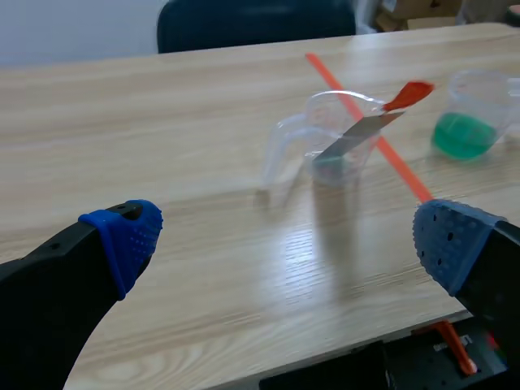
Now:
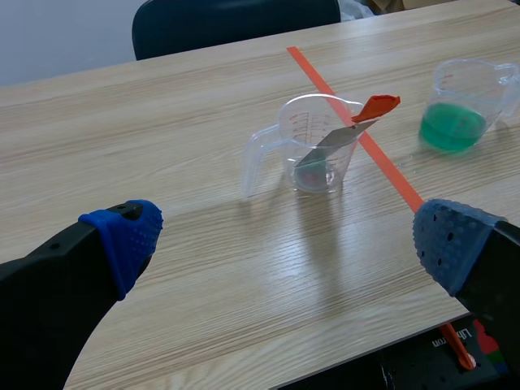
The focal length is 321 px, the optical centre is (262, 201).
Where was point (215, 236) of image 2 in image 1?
[234, 219]
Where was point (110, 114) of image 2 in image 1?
[132, 100]
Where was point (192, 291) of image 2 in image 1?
[210, 268]
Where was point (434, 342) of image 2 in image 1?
[435, 346]
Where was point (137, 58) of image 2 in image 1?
[159, 52]
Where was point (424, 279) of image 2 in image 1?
hidden
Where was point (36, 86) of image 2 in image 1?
[59, 70]
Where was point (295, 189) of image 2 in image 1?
[312, 181]
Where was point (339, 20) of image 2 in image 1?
[354, 33]
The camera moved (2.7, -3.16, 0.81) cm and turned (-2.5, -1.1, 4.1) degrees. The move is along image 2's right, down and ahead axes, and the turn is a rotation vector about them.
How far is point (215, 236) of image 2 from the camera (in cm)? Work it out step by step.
In image 1: (234, 219)
Lens distortion: small
Without the rotation = (234, 219) rotated by (2.5, 1.1, -4.1) degrees = (241, 207)
Disparity in y = 207 - 236 = -29 px
Pixels from centre = 207 - 201 = 6 px
Depth = (focal length * move down - pixels from centre * move ahead) / disparity = (321 * (-3.16) - 6 * 0.81) / (-29) = (-1014.36 - 4.86) / (-29) = -1019.22 / (-29) = 35.1 cm
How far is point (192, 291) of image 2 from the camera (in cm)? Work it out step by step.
In image 1: (210, 268)
Lens distortion: small
Without the rotation = (210, 268) rotated by (2.5, 1.1, -4.1) degrees = (221, 257)
Disparity in y = 257 - 291 = -34 px
Pixels from centre = 257 - 201 = 56 px
Depth = (focal length * move down - pixels from centre * move ahead) / disparity = (321 * (-3.16) - 56 * 0.81) / (-34) = (-1014.36 - 45.36) / (-34) = -1059.72 / (-34) = 31.2 cm
